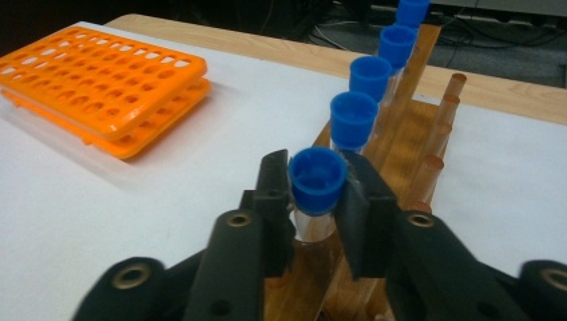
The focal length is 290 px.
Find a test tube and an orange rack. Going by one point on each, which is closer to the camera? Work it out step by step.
Test tube: at (317, 165), depth ≈ 9.0 cm
Orange rack: at (108, 84), depth ≈ 27.7 cm
Depths: 9.0 < 27.7
Answer: test tube
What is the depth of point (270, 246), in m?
0.08
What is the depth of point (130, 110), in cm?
24.4
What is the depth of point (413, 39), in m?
0.13
